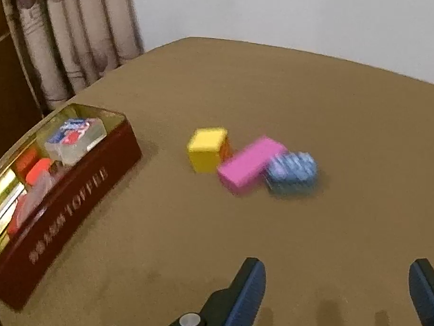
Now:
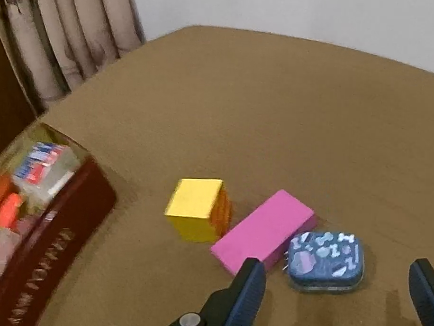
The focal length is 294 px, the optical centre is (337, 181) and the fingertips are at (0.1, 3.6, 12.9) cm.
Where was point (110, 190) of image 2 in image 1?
[137, 146]
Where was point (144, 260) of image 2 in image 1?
[165, 189]
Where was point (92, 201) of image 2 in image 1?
[124, 152]
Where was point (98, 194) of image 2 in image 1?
[130, 147]
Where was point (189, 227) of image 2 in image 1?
[202, 160]
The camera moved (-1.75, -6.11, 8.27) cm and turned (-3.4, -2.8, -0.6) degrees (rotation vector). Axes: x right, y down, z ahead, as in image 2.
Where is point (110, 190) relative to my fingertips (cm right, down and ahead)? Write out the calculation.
In image 1: (137, 146)
Lens distortion: too large to triangulate
Depth by eye ≈ 18.9 cm
Right of the camera ≈ -18.8 cm
Down from the camera ≈ 0.7 cm
From the fingertips = (right, down, depth) − fingertips = (-18.8, 0.7, 18.9) − (0.1, 3.6, 12.9) = (-18.9, -2.9, 6.0) cm
If I closed now, would that point be between the fingertips? no
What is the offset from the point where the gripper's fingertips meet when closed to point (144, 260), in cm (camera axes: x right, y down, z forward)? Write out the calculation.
In image 1: (165, 189)
Lens distortion: too large to triangulate
Depth by eye ≈ 15.9 cm
Right of the camera ≈ -12.8 cm
Down from the camera ≈ 5.3 cm
From the fingertips = (right, down, depth) − fingertips = (-12.8, 5.3, 15.9) − (0.1, 3.6, 12.9) = (-12.9, 1.7, 3.0) cm
If I closed now, would that point be between the fingertips? no
